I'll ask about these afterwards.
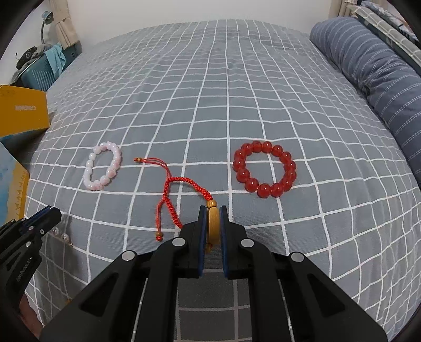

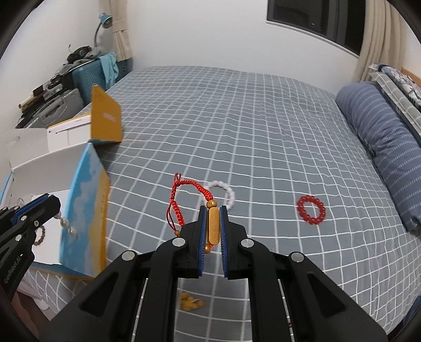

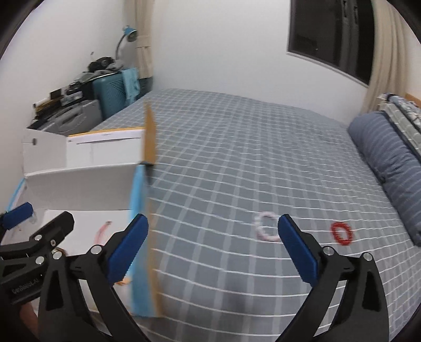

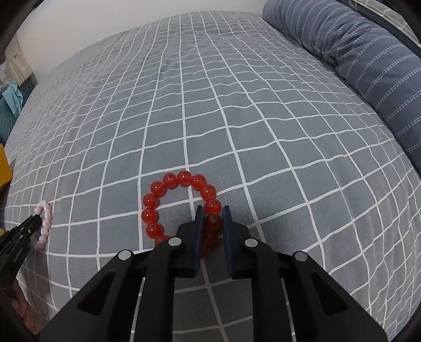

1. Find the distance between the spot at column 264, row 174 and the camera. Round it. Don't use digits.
Fourteen centimetres.
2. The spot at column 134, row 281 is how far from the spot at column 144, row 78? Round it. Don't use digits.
Thirty-four centimetres.
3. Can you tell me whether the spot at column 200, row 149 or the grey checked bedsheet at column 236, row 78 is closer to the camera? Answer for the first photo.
The spot at column 200, row 149.
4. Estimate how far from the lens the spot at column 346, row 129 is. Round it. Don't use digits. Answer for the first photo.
Twenty-two centimetres.
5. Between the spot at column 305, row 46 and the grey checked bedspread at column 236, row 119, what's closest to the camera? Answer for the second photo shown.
The grey checked bedspread at column 236, row 119.
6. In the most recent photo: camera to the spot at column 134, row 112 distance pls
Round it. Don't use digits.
Twenty-one centimetres.
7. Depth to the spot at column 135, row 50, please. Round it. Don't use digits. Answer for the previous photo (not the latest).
Eighty-seven centimetres.
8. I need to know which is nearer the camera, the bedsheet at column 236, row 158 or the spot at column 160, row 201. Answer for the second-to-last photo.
The spot at column 160, row 201.
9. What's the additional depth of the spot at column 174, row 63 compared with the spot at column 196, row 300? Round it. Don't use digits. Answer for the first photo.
Twenty-six centimetres.
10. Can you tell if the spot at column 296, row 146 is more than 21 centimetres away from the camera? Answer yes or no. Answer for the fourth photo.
No.
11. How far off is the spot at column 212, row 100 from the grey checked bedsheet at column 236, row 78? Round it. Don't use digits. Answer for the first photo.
Eleven centimetres.
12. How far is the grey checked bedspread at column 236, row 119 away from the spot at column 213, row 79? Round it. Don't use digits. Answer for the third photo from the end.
Forty-two centimetres.
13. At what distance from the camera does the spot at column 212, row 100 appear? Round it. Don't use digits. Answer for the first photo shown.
Twenty-five centimetres.
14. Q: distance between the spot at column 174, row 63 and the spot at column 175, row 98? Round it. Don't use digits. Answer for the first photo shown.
Twenty centimetres.
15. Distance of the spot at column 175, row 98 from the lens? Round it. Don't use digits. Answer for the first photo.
Twenty-six centimetres.
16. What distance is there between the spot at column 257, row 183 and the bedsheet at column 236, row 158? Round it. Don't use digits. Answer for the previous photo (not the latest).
Thirteen centimetres.
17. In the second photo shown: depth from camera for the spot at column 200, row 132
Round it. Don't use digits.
Forty-eight centimetres.
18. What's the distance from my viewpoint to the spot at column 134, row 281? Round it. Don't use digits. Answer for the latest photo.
Six centimetres.
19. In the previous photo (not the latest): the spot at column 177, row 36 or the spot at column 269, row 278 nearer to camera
The spot at column 269, row 278.
